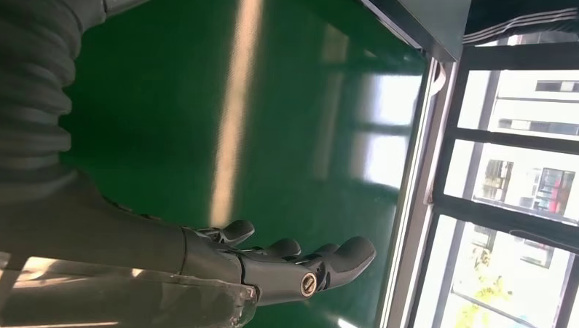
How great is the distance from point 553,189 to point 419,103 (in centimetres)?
188.0

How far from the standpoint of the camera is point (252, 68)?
34.5cm

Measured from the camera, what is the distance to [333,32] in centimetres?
42.8

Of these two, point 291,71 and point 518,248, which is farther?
point 518,248

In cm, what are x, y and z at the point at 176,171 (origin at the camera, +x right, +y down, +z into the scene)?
(-11.0, 0.8, 30.3)

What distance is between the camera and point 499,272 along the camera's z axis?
2.096 meters

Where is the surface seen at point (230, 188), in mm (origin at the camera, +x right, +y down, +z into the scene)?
(-66, 27, 352)

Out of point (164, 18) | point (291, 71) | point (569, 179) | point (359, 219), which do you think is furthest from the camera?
point (569, 179)

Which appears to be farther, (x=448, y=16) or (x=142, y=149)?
(x=448, y=16)

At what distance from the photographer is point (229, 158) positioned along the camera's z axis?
13.53 inches

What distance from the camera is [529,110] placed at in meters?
2.037

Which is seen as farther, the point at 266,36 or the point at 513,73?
the point at 513,73

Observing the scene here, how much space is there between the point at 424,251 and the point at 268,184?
7.075 ft

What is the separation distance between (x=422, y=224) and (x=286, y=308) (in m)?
1.911

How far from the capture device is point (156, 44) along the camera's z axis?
26.9cm

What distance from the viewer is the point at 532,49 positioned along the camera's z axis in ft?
6.359

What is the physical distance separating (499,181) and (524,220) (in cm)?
28.9

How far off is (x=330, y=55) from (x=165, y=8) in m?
0.230

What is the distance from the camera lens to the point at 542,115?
1.991 meters

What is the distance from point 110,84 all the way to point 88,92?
1.8cm

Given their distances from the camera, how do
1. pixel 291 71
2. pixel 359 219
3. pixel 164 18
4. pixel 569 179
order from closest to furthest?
1. pixel 164 18
2. pixel 291 71
3. pixel 359 219
4. pixel 569 179

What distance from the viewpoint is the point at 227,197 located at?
0.350m

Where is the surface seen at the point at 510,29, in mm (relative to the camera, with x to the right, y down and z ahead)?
(1046, -638, 1489)
